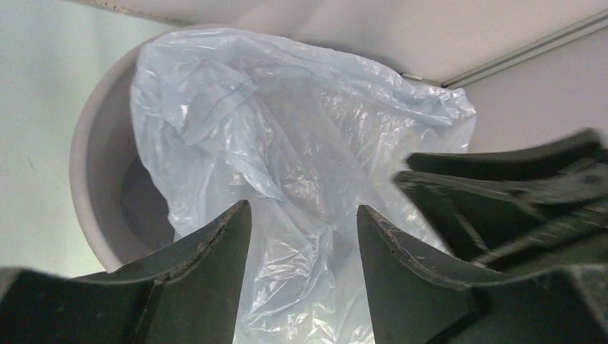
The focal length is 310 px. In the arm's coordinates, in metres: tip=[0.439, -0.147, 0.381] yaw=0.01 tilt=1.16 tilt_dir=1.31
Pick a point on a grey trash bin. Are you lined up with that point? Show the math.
Grey trash bin: pixel (89, 161)
Where the gripper would land if lowered vertically: (177, 228)
Offset right in the image ≈ -0.098 m
Offset up in the image ≈ 0.038 m
Image right, in the arm's axes = (cos(yaw), sin(yaw)) = (cos(0.01), sin(0.01)) = (1.000, 0.010)
Image up, in the arm's axes = (-sin(yaw), cos(yaw)) = (-0.010, 1.000)
Move = offset right * image right + offset up * image up = -0.098 * (1.000, 0.010) + 0.038 * (-0.010, 1.000) = (-0.098, 0.037) m
Goal = tip + move = (0.439, -0.147) + (-0.098, 0.037) = (0.341, -0.110) m
Distance to move = sqrt((-0.098)^2 + 0.037^2) = 0.105 m
Lined up (within 0.02 m)? 0.105 >= 0.02, so no
